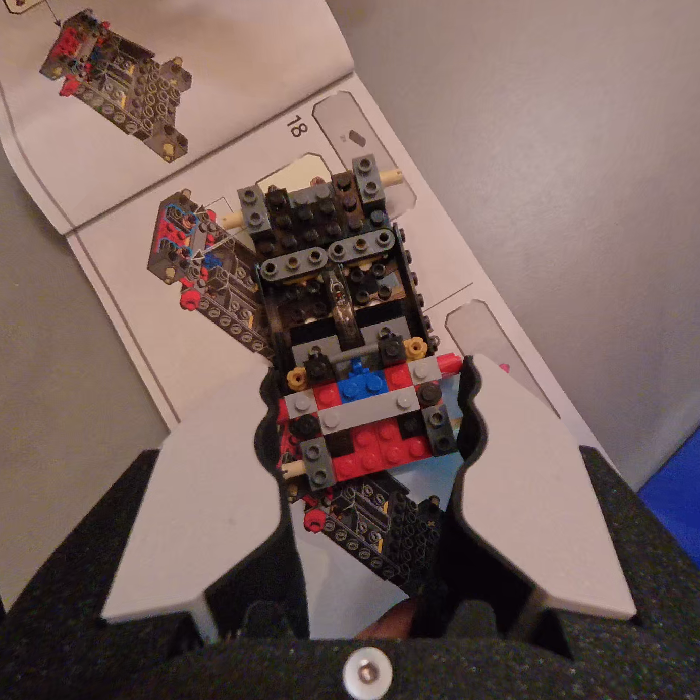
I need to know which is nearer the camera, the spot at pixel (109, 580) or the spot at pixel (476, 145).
The spot at pixel (109, 580)
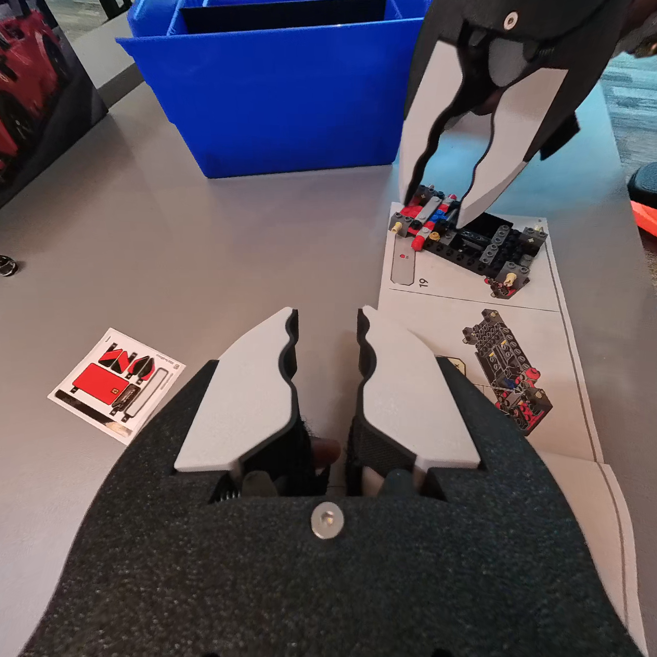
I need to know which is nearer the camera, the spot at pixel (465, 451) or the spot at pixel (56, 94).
The spot at pixel (465, 451)
